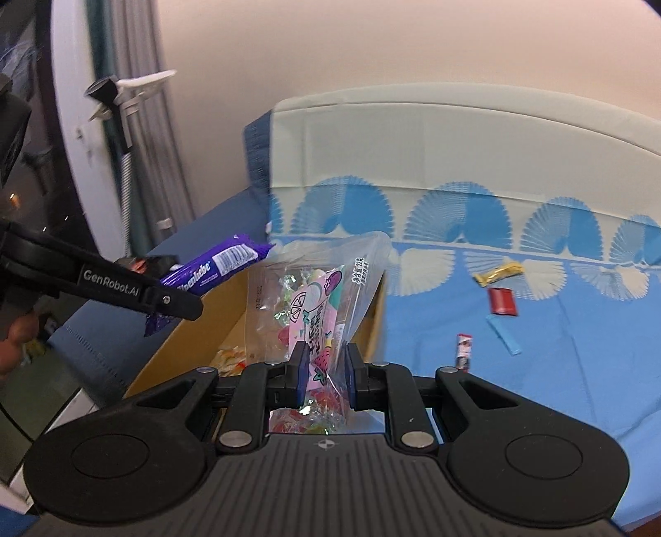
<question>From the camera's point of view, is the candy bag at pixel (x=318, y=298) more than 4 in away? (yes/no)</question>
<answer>yes</answer>
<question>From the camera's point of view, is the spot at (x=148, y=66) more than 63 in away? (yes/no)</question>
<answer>no</answer>
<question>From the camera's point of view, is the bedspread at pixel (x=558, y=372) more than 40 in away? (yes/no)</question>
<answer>no</answer>
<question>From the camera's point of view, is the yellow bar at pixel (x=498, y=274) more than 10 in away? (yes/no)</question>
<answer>yes</answer>
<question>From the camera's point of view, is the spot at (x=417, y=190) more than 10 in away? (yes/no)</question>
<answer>yes</answer>
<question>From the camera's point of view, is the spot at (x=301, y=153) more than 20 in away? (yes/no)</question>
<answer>yes</answer>
